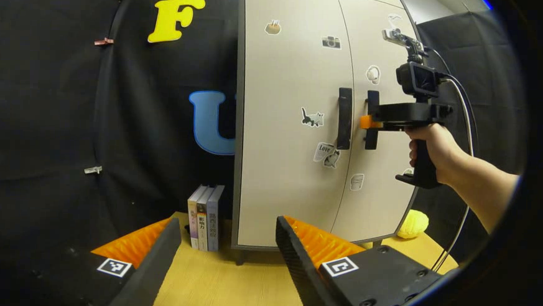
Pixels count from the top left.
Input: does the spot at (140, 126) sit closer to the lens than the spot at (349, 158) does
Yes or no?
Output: no
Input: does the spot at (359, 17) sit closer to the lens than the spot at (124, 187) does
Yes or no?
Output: yes
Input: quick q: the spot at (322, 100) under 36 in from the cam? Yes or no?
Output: yes
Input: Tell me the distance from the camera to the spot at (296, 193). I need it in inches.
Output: about 19.1 in
